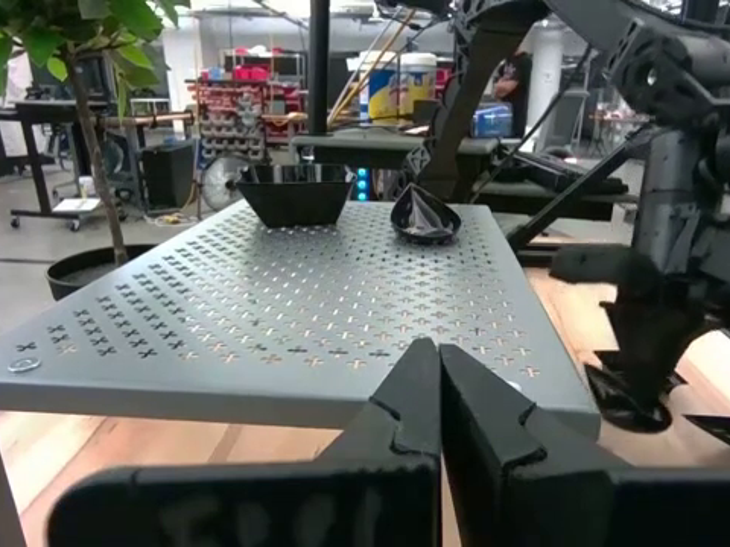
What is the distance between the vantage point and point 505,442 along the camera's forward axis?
63 mm

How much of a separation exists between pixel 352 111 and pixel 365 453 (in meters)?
1.159

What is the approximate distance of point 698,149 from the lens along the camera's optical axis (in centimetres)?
30.8

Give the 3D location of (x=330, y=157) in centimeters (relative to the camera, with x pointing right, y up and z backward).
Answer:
(-6.4, 22.3, -95.3)

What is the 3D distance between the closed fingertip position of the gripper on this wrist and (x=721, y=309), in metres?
0.285

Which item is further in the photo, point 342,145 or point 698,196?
point 342,145

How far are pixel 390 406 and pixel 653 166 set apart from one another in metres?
0.334

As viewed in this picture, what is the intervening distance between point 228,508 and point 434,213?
31.0 centimetres

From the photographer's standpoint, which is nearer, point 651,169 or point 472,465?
point 472,465

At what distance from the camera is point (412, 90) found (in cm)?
112.8

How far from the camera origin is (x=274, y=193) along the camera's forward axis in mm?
327

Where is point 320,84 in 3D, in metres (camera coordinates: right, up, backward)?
(-0.092, 0.395, -1.039)

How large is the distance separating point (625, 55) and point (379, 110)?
857 mm

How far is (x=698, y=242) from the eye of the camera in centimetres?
30.8

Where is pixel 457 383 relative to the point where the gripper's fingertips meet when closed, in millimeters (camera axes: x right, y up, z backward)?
(-2, 1, 26)

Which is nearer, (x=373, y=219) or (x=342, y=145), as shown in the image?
(x=373, y=219)

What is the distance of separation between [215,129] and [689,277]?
352.7 cm

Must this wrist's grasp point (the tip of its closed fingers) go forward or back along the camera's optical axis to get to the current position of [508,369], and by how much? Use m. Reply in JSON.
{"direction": "forward", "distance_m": 0.051}

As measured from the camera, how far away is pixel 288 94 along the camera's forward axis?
348.3cm

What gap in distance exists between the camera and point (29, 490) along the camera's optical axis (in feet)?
1.093

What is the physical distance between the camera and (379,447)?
0.203 feet

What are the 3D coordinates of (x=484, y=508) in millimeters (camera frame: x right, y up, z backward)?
(17, -33, -69)

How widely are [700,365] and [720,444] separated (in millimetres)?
149

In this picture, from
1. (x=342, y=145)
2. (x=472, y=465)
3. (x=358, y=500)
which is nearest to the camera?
(x=358, y=500)

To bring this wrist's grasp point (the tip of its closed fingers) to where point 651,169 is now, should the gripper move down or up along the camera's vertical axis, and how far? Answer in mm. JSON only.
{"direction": "up", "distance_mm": 93}

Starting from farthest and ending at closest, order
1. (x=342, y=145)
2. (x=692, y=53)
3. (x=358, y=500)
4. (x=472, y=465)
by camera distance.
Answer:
(x=342, y=145) > (x=692, y=53) > (x=472, y=465) > (x=358, y=500)

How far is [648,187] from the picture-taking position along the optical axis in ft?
1.081
